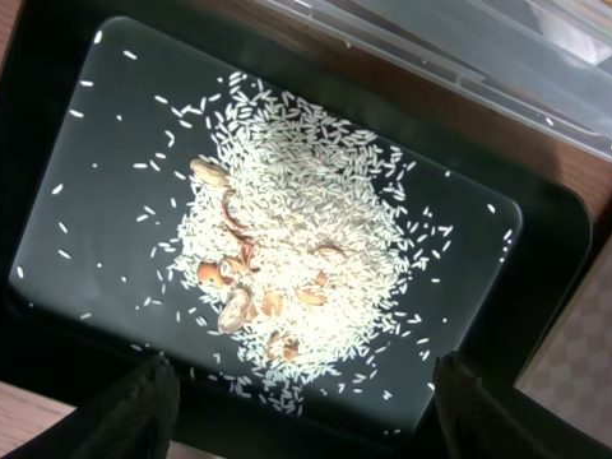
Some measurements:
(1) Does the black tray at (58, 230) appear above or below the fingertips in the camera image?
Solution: above
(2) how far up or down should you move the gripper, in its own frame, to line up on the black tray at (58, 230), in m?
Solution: down 0.022 m
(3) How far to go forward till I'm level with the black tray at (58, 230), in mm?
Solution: 121 mm
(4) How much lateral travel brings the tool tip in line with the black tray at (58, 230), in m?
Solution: left 0.126 m
